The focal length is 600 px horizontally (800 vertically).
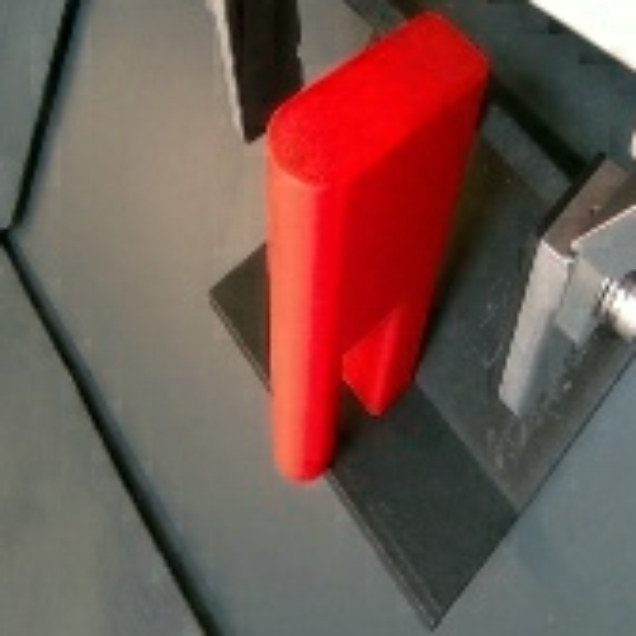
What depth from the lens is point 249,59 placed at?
0.508 feet

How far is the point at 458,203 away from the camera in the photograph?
195mm

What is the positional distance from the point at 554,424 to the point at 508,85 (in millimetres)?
83

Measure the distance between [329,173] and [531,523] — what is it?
13.0 cm

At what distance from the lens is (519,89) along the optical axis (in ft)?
0.616

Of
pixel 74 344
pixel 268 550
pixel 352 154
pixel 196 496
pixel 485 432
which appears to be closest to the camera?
pixel 352 154

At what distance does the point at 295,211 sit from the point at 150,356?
212 millimetres

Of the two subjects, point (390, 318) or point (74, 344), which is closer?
point (390, 318)

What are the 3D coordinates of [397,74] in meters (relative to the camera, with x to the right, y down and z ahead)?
(0.017, -0.038, 0.123)

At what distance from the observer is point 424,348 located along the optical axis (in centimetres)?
20.6

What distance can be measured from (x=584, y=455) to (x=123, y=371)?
0.768ft

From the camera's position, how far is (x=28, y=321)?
35.8 cm

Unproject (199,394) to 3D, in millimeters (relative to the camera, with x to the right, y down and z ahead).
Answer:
(-56, 27, 288)

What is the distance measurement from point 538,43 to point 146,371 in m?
0.219

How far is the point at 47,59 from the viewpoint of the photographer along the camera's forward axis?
12.97 inches

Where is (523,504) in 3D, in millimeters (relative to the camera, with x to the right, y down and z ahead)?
(67, 46, 189)

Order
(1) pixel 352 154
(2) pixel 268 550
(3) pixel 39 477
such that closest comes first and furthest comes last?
1. (1) pixel 352 154
2. (2) pixel 268 550
3. (3) pixel 39 477

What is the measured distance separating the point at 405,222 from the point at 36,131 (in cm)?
28.6

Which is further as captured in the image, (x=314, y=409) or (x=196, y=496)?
(x=196, y=496)

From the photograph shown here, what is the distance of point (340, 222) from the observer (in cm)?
11.7

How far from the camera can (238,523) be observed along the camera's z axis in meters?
0.278

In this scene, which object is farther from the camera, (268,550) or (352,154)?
(268,550)

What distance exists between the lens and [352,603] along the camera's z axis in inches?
9.49
